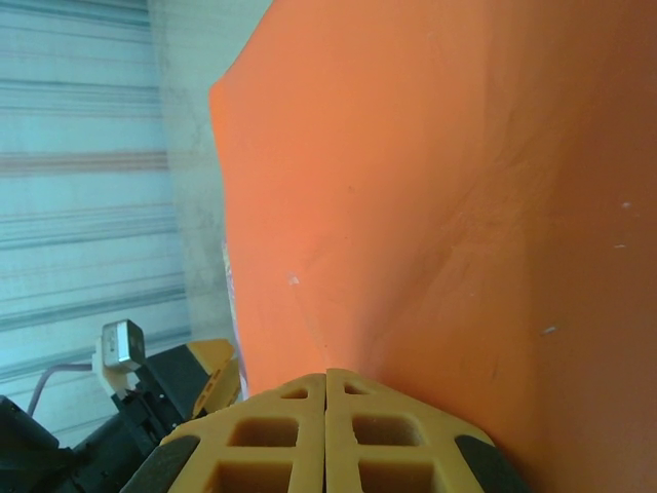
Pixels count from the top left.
Query: What depth would a depth sensor at the camera report for pixel (x=223, y=431)? [centimetres]
Result: 6.6cm
Query: What depth would a depth sensor at the camera report for pixel (x=48, y=30)? [centimetres]
Result: 56.4cm
Query: What depth would a depth sensor at the camera report for pixel (x=248, y=361)? [centimetres]
Result: 16.7cm
Query: What depth would a depth sensor at the camera report for pixel (x=51, y=37)? [centimetres]
Result: 56.6cm
Query: What depth would a depth sensor at the camera report for pixel (x=104, y=118)? [centimetres]
Result: 60.6cm
